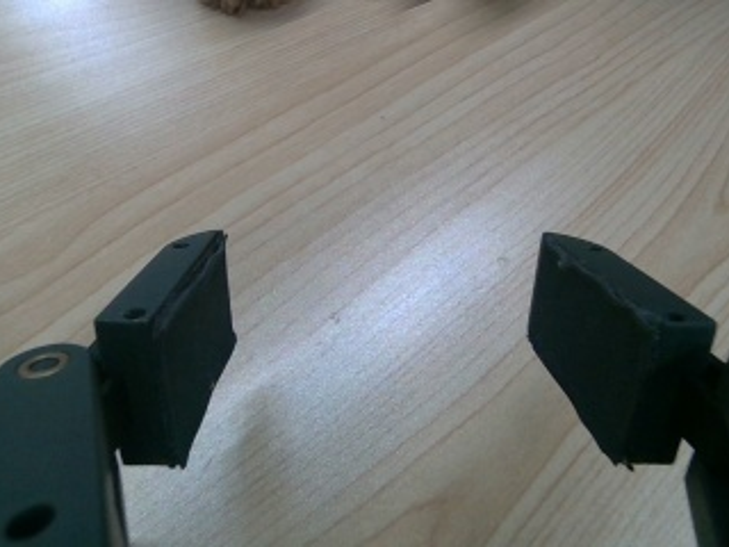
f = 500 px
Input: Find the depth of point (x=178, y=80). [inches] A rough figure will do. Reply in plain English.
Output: 8 inches or so.
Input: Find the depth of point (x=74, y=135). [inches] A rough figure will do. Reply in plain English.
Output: 7 inches or so.
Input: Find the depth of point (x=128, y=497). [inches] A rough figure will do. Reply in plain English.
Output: 5 inches or so.
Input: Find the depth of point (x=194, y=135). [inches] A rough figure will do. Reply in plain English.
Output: 7 inches or so.
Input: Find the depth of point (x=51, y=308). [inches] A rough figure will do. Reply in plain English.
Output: 5 inches or so.
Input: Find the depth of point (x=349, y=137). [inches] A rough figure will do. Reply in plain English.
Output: 7 inches or so.
